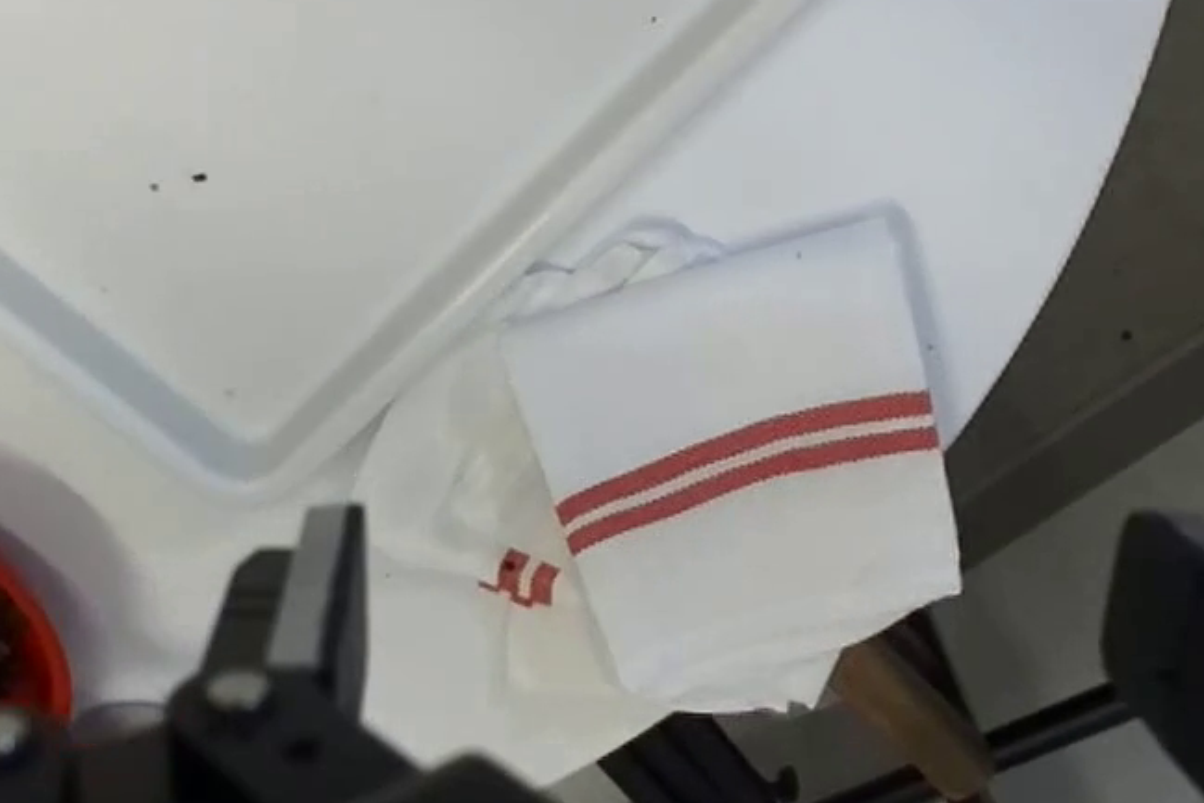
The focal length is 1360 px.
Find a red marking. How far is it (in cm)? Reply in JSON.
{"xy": [898, 442], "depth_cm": 51.5}
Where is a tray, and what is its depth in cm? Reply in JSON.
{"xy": [223, 19], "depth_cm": 45.9}
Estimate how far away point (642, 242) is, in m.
0.50
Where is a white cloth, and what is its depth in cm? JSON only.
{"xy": [718, 390], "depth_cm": 50.3}
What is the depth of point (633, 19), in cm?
46.0
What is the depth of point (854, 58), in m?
0.47
